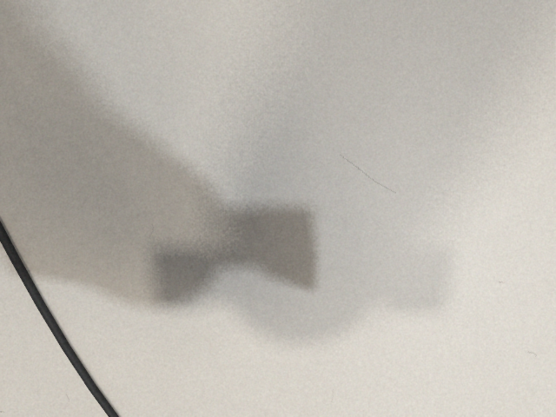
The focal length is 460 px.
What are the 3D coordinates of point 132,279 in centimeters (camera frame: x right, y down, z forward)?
(-6.5, 3.2, 20.7)

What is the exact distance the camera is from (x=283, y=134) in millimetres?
188

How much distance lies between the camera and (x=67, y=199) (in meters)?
0.196

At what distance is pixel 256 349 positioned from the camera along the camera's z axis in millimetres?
218

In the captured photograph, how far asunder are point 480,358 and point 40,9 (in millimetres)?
241

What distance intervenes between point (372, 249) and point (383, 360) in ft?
0.187

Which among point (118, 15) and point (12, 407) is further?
point (12, 407)

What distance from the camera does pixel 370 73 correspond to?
0.181 m

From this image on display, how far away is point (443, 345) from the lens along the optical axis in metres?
0.217

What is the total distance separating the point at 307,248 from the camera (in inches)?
7.98

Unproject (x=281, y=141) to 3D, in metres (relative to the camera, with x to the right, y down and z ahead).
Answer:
(0.001, -0.028, 0.189)

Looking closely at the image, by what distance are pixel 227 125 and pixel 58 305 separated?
0.114 meters

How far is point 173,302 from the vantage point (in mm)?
210

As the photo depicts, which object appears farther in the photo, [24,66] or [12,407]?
[12,407]

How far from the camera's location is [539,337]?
215mm

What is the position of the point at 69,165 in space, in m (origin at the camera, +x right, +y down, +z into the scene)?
(-0.087, -0.018, 0.192)

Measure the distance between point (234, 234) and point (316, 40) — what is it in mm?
86

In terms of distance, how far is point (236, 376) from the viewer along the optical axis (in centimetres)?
22.2

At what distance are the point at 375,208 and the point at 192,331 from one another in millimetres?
101

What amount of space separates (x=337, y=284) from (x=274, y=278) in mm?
29
